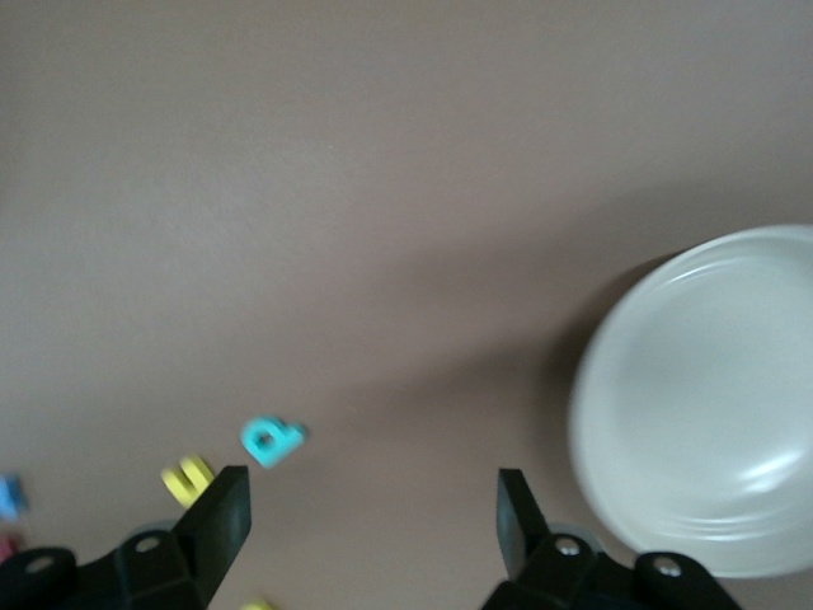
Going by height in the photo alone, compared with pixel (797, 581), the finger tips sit higher.
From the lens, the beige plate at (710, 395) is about 28.3 centimeters away.
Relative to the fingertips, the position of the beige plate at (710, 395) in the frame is higher.
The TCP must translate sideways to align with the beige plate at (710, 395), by 18.7 centimeters right.
